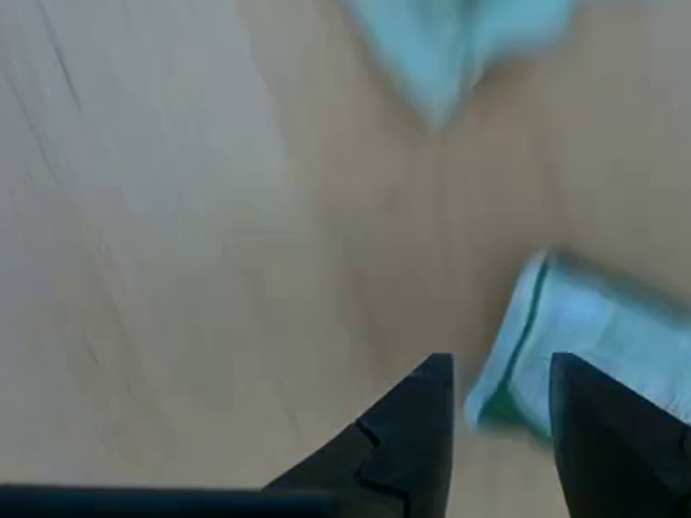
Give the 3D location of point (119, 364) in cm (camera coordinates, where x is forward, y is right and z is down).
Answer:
(12.8, -4.7, 2.3)

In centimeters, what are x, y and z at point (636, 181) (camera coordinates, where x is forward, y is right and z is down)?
(10.2, 5.6, -1.5)

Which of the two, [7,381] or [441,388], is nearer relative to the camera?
[441,388]

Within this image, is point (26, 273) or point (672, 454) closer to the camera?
point (672, 454)

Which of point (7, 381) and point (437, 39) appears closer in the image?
point (437, 39)

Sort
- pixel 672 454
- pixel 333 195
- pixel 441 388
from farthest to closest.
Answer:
pixel 333 195
pixel 441 388
pixel 672 454

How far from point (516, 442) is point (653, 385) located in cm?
3.1

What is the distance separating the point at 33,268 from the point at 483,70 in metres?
0.10

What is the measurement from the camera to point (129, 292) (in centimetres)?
12.4

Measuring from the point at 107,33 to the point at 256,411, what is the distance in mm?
80

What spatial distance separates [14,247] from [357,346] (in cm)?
7.3

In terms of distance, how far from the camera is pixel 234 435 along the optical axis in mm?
126

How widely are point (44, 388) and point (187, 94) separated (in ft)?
0.23

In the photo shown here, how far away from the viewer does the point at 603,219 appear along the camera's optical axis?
104 mm

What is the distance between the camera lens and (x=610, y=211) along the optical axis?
104 millimetres

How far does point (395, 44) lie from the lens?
0.10m

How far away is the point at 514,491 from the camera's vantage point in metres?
0.12

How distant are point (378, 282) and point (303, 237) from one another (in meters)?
0.02

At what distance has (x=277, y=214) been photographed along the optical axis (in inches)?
4.56

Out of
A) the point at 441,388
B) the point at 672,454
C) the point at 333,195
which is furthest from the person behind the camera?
the point at 333,195

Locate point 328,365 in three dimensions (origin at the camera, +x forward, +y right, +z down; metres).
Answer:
(0.120, -0.003, 0.023)

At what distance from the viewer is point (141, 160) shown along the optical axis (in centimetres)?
11.9

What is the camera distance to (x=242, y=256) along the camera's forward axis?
119mm
